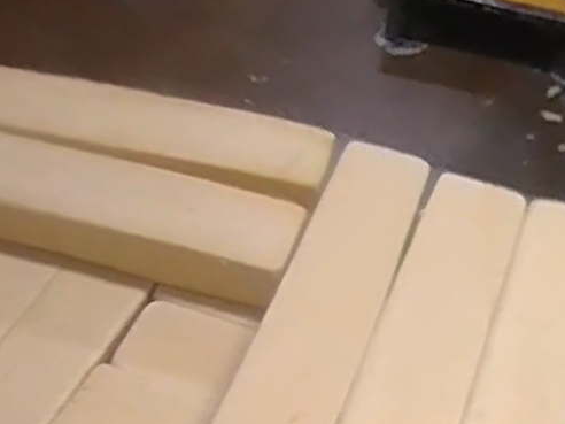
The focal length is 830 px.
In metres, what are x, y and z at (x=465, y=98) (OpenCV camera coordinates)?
(0.484, -0.301, 2.177)

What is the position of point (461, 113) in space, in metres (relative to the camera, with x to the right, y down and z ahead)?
(0.463, -0.257, 2.138)

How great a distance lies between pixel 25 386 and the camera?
61.9cm

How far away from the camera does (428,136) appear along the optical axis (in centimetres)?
213.3

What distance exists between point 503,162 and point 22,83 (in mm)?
1432

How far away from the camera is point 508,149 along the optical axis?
6.655ft

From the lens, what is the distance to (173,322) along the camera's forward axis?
684mm

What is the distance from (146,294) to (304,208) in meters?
0.15

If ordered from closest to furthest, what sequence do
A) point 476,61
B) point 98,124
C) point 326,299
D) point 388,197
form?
point 326,299
point 388,197
point 98,124
point 476,61

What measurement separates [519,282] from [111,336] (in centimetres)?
32.2

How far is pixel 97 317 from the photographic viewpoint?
2.204 ft

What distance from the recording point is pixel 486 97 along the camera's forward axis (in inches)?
82.83

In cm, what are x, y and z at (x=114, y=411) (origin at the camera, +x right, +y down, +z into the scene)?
(-12.3, 14.7, 61.9)

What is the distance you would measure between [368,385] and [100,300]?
24.4 centimetres

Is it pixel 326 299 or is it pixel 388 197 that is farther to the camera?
pixel 388 197

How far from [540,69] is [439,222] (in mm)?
1644

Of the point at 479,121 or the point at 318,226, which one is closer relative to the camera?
the point at 318,226

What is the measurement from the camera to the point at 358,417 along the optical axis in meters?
0.55

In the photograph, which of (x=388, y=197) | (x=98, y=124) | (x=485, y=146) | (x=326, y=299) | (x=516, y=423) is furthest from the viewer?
(x=485, y=146)

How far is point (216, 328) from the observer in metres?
0.68

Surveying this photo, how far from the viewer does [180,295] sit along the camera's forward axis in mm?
698

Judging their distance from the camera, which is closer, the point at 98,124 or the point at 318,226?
the point at 318,226

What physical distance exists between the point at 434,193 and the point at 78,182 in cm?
29.8
